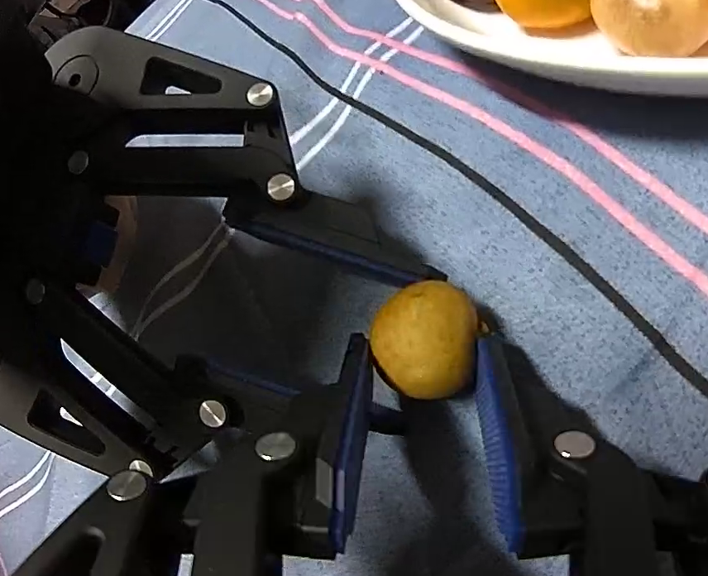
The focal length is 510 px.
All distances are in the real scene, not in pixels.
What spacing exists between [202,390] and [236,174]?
2.19 inches

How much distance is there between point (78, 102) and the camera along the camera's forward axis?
12.1 cm

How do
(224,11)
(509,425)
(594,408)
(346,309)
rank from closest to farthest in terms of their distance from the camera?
(509,425) → (594,408) → (346,309) → (224,11)

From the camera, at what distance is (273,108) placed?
0.131m

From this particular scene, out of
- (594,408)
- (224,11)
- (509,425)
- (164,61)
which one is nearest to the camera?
(509,425)

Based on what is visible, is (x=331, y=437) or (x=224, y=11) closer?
(x=331, y=437)

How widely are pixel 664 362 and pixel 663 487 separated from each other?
0.044 meters

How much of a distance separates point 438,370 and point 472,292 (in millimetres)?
36

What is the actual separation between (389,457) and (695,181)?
11.3 cm

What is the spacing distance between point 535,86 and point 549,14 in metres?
0.027

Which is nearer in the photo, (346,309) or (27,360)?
(27,360)

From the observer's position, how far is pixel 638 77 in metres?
0.100

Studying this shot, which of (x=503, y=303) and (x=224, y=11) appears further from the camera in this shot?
(x=224, y=11)

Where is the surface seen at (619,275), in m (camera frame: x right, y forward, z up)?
(0.067, 0.117, 0.002)

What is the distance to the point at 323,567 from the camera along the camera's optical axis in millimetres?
129

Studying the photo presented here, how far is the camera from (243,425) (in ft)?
0.412

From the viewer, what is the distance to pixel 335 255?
0.423ft

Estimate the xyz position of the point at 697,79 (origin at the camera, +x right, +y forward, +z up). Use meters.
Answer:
(0.079, 0.091, 0.047)

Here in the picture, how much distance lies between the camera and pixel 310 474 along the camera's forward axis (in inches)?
3.18

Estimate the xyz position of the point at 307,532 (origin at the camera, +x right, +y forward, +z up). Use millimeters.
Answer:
(-8, 71, -37)

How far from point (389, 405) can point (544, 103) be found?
109mm

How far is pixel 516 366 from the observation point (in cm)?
12.4

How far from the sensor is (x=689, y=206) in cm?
11.2
